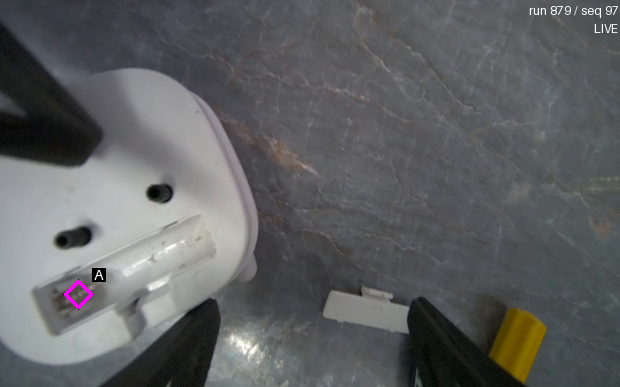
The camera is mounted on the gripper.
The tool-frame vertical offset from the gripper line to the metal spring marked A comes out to 26 mm up.
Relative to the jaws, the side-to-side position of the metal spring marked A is 78 mm left.
